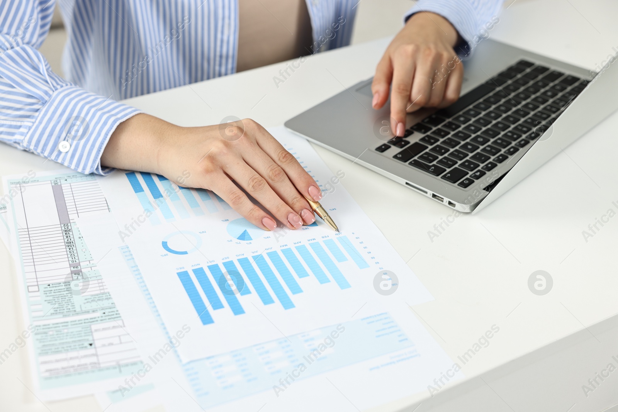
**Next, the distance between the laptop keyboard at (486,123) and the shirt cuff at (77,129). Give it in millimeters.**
Looks like 427 millimeters.

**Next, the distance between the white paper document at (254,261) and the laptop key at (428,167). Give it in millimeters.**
Looks like 210 millimeters.

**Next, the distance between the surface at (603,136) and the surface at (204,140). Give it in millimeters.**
Looks like 433 millimeters.

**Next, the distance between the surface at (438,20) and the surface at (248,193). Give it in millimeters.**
Looks like 408 millimeters.

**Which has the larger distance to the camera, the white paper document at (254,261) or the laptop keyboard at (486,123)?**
The laptop keyboard sits farther back.

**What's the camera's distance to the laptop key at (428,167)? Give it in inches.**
Close to 32.1 inches.

